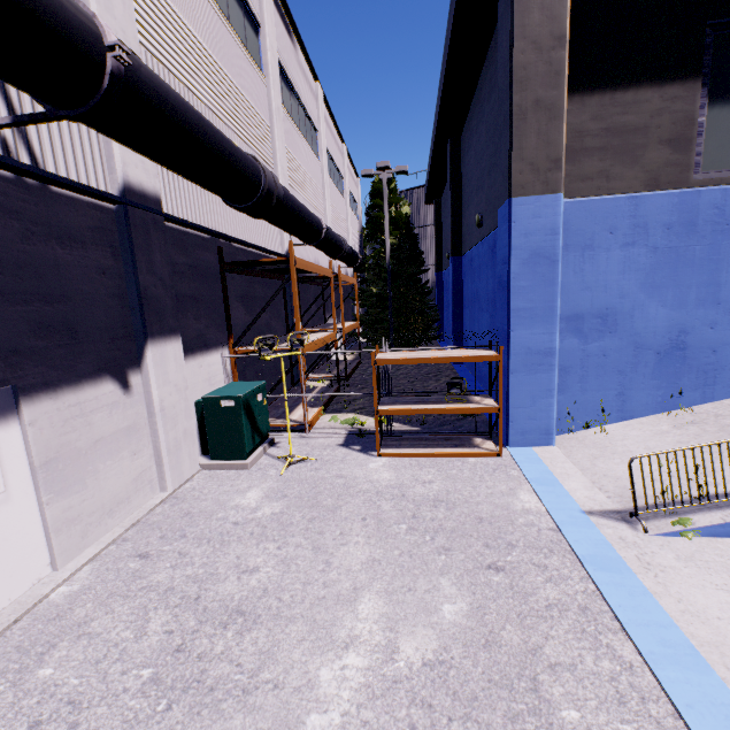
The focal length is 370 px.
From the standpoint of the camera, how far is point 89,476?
5.28 m

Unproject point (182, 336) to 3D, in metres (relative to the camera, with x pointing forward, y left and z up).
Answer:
(7.55, 3.75, 0.59)

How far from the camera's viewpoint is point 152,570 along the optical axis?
4.78 metres

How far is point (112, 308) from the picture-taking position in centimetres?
580

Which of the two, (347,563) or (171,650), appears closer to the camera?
(171,650)

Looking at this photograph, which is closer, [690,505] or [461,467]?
[690,505]

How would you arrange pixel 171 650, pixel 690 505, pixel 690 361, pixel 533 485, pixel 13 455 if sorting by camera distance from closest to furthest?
pixel 171 650 → pixel 13 455 → pixel 690 505 → pixel 533 485 → pixel 690 361

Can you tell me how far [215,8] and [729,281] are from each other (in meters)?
13.5

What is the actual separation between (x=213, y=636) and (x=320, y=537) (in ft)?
5.85

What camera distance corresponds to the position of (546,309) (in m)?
7.32

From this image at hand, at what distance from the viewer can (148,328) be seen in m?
6.30

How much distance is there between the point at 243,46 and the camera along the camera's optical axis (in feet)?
36.0

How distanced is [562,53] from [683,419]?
7268 millimetres

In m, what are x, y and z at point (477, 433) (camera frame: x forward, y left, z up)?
(8.84, -2.71, -1.66)

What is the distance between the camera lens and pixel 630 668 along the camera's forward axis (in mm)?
3217

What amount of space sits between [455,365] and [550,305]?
10.4m

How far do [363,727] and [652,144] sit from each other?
9.87 metres

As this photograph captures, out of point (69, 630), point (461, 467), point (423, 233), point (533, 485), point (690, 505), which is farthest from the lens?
point (423, 233)

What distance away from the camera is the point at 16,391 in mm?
4380

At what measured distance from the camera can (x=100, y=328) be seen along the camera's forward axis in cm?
557

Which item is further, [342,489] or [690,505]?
[342,489]

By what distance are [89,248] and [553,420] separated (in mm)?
8799

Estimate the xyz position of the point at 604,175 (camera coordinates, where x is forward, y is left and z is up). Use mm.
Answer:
(7232, -4693, 3721)
